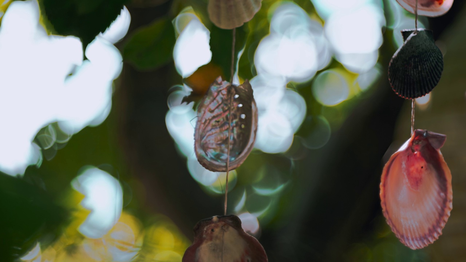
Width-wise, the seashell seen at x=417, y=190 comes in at 4.3 cm.
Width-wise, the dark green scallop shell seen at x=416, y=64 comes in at 3.1 cm.
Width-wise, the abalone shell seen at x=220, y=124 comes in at 3.6 cm.
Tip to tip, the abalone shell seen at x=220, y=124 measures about 5.2 cm.
